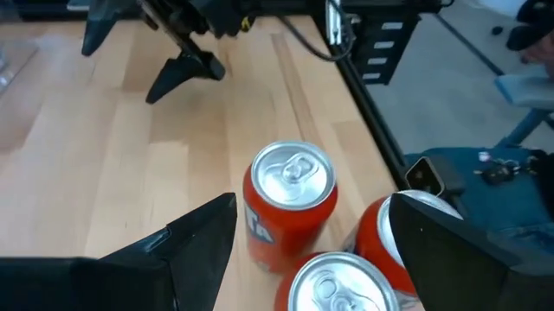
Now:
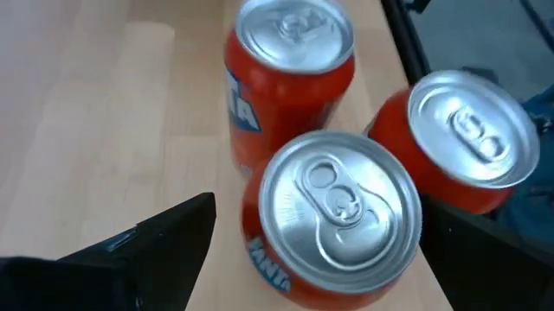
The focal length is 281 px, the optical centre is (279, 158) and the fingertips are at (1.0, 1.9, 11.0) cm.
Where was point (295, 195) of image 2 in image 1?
[310, 304]
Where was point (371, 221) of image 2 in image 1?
out of view
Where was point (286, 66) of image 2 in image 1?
[289, 204]
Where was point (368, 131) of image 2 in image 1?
[354, 236]
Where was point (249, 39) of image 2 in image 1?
[261, 185]
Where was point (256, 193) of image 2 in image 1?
[285, 307]
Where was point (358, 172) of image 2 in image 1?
[352, 282]
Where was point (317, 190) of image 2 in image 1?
[325, 300]
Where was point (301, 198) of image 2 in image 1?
[315, 306]
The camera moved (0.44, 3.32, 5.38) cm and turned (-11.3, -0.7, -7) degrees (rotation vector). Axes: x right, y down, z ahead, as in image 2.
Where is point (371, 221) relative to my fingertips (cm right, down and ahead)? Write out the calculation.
Same point in image 1: out of view, so can't triangulate
Depth by eye ≈ 9.0 cm
Right of the camera = (x - centre x) * depth / focal length = (371 - 279) * 9.0 / 281 = 2.9 cm
Down from the camera = (y - centre y) * depth / focal length = (221 - 158) * 9.0 / 281 = 2.0 cm
Offset = (right, down, depth) - fingertips = (2.9, 2.0, 9.0) - (1.0, 1.9, 11.0) = (1.9, 0.1, -2.0) cm
Would closing now pinch that exact spot? yes
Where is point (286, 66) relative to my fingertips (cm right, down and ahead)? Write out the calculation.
Same point in image 1: (289, 204)
Lens distortion: small
Without the rotation = (289, 204) rotated by (11.3, 0.7, 7) degrees = (290, 149)
Disparity in y = 149 - 66 = 83 px
Pixels from centre = 149 - 158 = -9 px
Depth = (focal length * move down - pixels from centre * move ahead) / disparity = (281 * 3.32 - (-9) * 5.38) / 83 = (932.92 - (-48.42)) / 83 = 981.34 / 83 = 11.8 cm
Right of the camera = (x - centre x) * depth / focal length = (286 - 279) * 11.8 / 281 = 0.3 cm
Down from the camera = (y - centre y) * depth / focal length = (66 - 158) * 11.8 / 281 = -3.9 cm
Offset = (right, down, depth) - fingertips = (0.3, -3.9, 11.8) - (1.0, 1.9, 11.0) = (-0.7, -5.8, 0.8) cm
Would closing now pinch that exact spot? no
